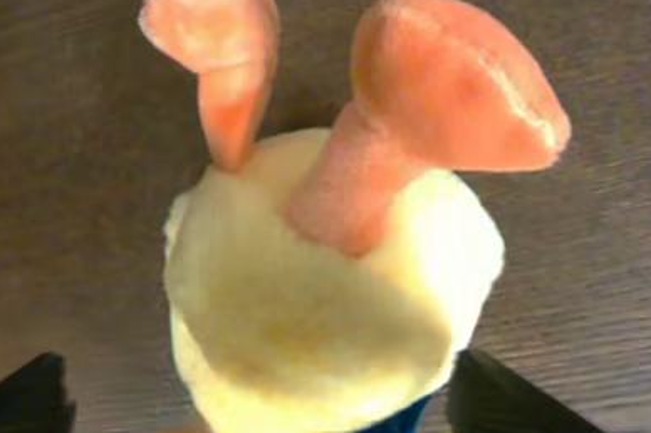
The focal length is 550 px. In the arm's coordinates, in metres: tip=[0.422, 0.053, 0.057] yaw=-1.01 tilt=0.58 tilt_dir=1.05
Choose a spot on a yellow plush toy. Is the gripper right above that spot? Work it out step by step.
Yellow plush toy: pixel (336, 242)
Where the gripper would land: (268, 372)
Gap right in the image ≈ 0.013 m
Gap up in the image ≈ 0.024 m
Image right, in the arm's axes = (cos(yaw), sin(yaw)) = (cos(-1.01), sin(-1.01)) = (0.532, -0.847)
Image up, in the arm's axes = (-sin(yaw), cos(yaw)) = (0.847, 0.532)
Move = gap right × image right + gap up × image up = 0.013 × (0.532, -0.847) + 0.024 × (0.847, 0.532) = (0.027, 0.002) m
Goal = tip + move = (0.422, 0.053) + (0.027, 0.002) = (0.449, 0.055) m
Length of the move = √(0.027² + 0.002²) = 0.027 m
Lined up (within 0.02 m)? 0.027 ≥ 0.02, so no
